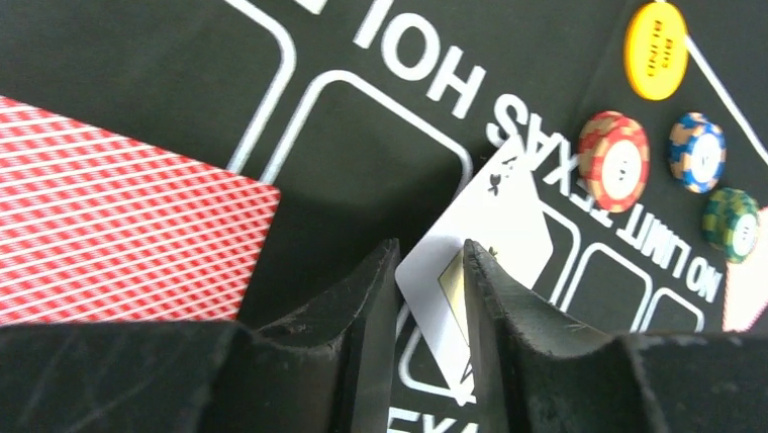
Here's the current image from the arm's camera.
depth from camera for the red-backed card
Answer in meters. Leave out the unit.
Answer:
0.117
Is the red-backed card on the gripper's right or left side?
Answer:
left
